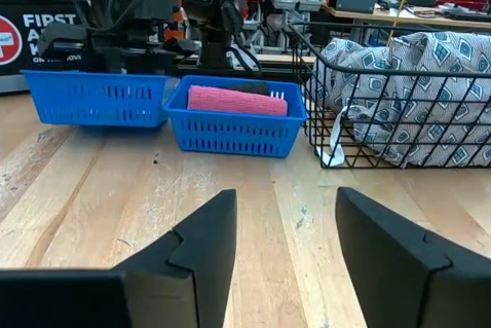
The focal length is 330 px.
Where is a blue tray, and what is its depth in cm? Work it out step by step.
Pixel: (232, 133)
Edges: (166, 111), (303, 121)
Size in the image = √((303 - 166)² + (121 - 111)²) = 137 px
Actual size ≈ 14.2 cm
Depth = focal length · actual size / size in the image = 330 · 14.2 / 137 = 34.2 cm
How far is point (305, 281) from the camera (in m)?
0.24
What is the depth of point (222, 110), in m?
0.35
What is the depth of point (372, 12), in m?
1.95
